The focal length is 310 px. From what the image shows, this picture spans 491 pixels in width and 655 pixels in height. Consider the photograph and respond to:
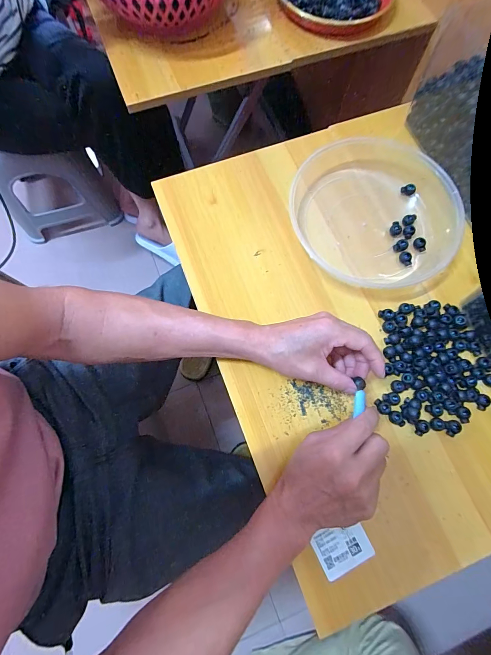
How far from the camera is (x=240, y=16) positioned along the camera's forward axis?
1.909ft

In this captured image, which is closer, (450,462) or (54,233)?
(450,462)

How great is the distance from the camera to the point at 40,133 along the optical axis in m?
0.69

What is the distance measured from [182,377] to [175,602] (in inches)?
23.19

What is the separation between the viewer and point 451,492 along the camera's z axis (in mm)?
353

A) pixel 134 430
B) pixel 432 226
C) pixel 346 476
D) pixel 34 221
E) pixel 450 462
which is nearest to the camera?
pixel 346 476

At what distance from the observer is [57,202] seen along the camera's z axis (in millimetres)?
884

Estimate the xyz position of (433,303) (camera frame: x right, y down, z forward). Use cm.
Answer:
(24.9, -3.2, 40.7)

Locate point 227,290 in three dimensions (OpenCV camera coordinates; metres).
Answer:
(-0.025, -0.051, 0.428)

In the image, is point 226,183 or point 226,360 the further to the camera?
point 226,183

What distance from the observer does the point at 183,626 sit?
0.914ft

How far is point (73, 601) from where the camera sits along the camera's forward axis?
37.5cm

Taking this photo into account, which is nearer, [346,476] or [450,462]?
[346,476]

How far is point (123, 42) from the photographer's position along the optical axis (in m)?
0.56

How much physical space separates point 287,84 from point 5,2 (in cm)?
59.6

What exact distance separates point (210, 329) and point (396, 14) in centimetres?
69.3

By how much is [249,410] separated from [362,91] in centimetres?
89.2

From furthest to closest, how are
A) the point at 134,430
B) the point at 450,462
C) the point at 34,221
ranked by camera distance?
the point at 34,221 > the point at 134,430 > the point at 450,462

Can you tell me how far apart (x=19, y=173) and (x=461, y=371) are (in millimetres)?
1033

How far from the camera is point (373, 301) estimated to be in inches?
16.29

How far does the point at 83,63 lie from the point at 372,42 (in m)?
0.53

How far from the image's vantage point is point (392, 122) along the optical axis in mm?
504

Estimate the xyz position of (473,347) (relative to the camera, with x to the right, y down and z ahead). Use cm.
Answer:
(29.0, 2.6, 39.1)
